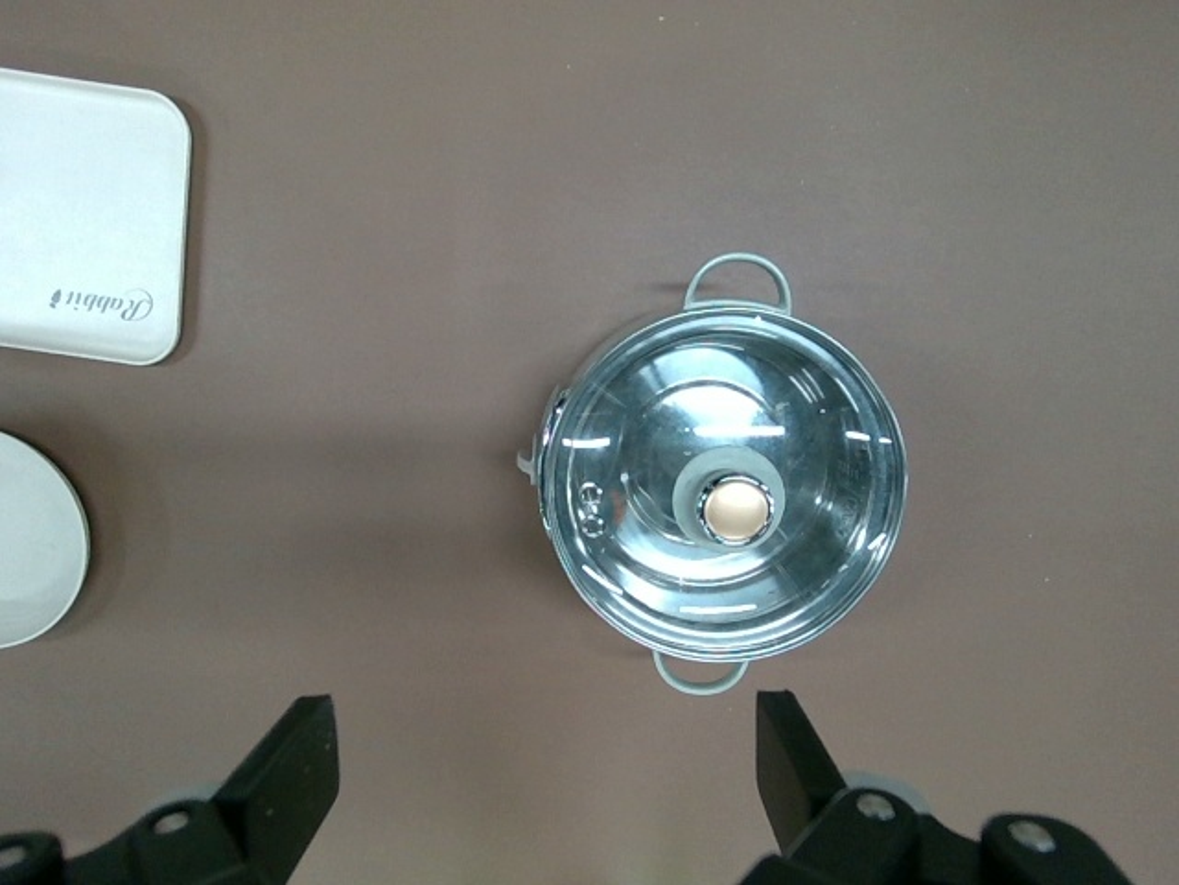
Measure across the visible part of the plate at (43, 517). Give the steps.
Actual size ≈ 15.6 cm
Edges: (44, 458), (44, 633)
Size in pixels = 633 - 458 = 175 px
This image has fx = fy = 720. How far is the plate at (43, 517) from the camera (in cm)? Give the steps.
Depth = focal length * actual size / size in pixels = 720 * 15.6 / 175 = 64.2 cm
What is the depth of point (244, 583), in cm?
63.2
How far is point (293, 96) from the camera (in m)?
0.572
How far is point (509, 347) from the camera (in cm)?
59.7
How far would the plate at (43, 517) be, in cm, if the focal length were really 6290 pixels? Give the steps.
Depth = focal length * actual size / size in pixels = 6290 * 15.6 / 175 = 560.7 cm
